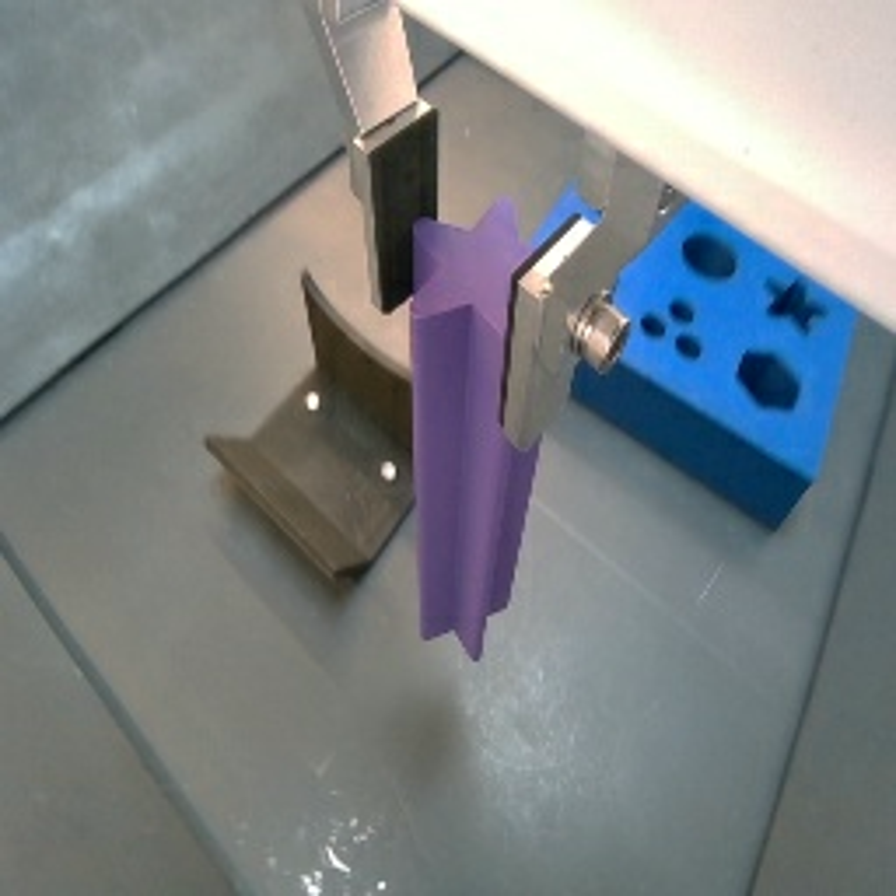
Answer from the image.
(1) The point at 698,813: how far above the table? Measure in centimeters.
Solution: 0.0
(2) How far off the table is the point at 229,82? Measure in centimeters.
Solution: 6.4
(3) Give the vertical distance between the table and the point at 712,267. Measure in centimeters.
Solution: 2.9
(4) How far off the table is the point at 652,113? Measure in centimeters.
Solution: 29.1
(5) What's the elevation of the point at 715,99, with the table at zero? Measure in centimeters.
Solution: 29.5
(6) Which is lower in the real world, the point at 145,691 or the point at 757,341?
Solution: point at 145,691
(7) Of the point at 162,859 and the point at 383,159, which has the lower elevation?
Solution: point at 162,859
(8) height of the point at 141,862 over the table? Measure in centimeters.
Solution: 2.8
